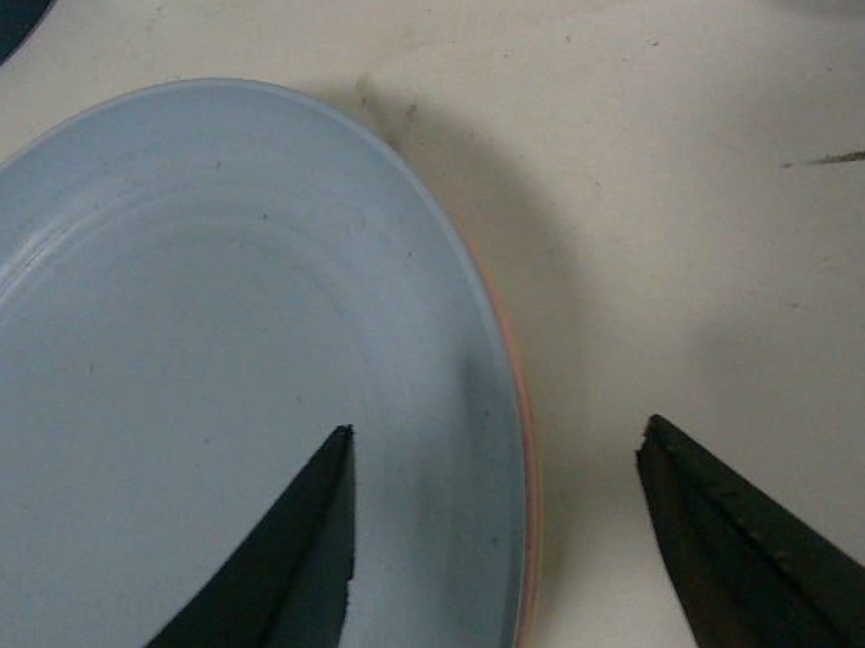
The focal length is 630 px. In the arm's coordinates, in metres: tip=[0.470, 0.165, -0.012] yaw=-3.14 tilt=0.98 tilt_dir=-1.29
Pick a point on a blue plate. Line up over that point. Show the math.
Blue plate: at (201, 382)
Where the gripper would land: (505, 455)
Offset right in the picture ≈ -0.099 m
Offset up in the picture ≈ 0.028 m
Picture right, in the arm's axes = (cos(yaw), sin(yaw)) = (cos(-3.14), sin(-3.14)) = (-1.000, -0.002)
Picture up, in the arm's axes = (-sin(yaw), cos(yaw)) = (0.002, -1.000)
Move = offset right · picture right + offset up · picture up = -0.099 · (-1.000, -0.002) + 0.028 · (0.002, -1.000) = (0.099, -0.028) m
Goal = tip + move = (0.470, 0.165) + (0.099, -0.028) = (0.569, 0.137) m
Length of the move = √(0.099² + (-0.028)²) = 0.103 m
Already lined up (within 0.02 m)? 0.103 ≥ 0.02, so no
